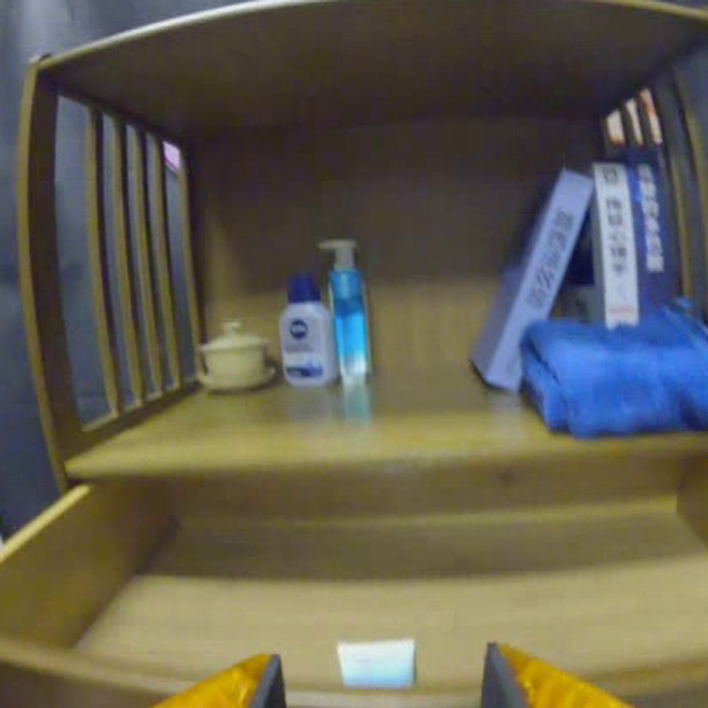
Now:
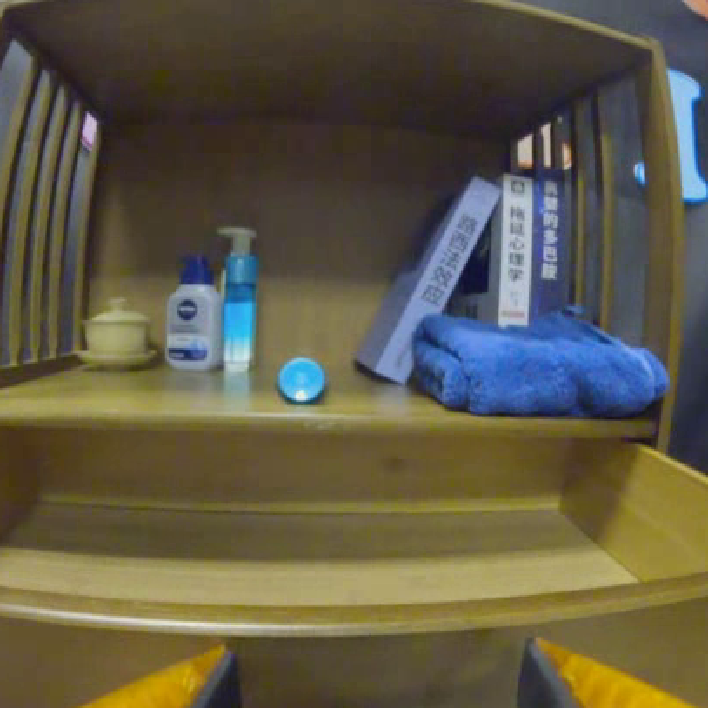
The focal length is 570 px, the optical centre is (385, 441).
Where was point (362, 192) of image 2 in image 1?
[459, 187]
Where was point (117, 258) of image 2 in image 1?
[226, 277]
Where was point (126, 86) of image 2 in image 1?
[195, 111]
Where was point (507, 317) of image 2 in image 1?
[615, 314]
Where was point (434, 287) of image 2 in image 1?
[537, 290]
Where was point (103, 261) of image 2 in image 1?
[213, 282]
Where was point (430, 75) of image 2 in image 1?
[497, 66]
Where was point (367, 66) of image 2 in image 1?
[430, 66]
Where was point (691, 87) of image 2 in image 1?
out of view
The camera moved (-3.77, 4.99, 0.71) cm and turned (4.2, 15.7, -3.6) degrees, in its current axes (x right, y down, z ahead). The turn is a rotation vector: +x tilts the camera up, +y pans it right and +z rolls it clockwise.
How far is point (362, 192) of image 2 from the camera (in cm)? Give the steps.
In image 1: (459, 187)
Lens distortion: too large to triangulate
Depth ~ 66.4 cm
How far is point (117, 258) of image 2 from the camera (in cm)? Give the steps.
In image 1: (226, 277)
Lens distortion: too large to triangulate
Depth ~ 62.6 cm
